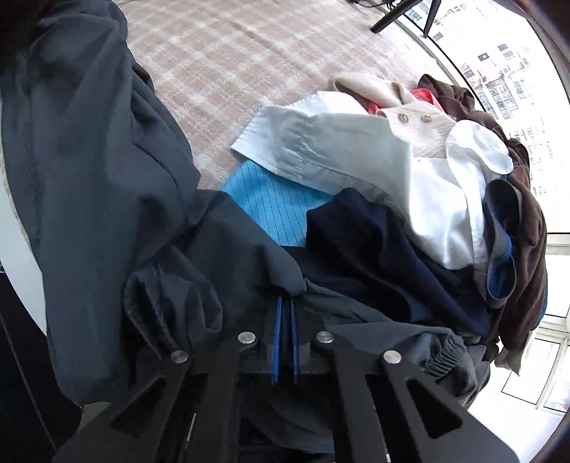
point <325, 71> range from camera:
18.2 centimetres.
proximity winner point <414, 192> vs point <352, 107>:
Point <414, 192>.
d_depth(point <297, 87>, point <263, 331>):
9.2 centimetres.
point <291, 136>/point <378, 89> farther from lens:
Point <378, 89>.
distance point <414, 192> to point <263, 331>:
10.9 centimetres.
point <352, 107> to point <325, 71> straight line:
7.1 centimetres.
